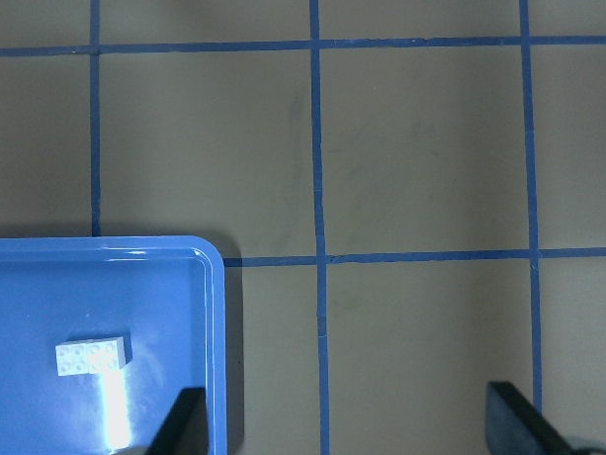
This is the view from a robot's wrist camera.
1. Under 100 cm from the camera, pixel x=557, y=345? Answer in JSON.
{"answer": true}
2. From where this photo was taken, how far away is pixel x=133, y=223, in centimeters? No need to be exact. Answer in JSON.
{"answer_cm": 51}
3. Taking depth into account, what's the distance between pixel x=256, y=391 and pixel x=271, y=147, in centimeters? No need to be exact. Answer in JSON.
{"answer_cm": 27}
